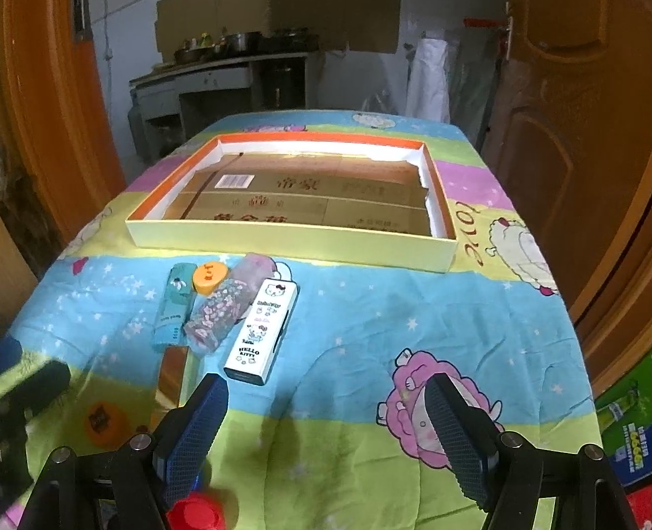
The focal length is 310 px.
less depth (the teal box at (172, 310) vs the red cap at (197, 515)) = The red cap
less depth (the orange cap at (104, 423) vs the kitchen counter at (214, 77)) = The orange cap
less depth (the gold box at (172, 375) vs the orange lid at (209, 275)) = The gold box
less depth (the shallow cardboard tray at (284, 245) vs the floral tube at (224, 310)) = The floral tube
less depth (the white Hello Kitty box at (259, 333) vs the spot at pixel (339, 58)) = The white Hello Kitty box at (259, 333)
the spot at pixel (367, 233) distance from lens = 22.6 centimeters
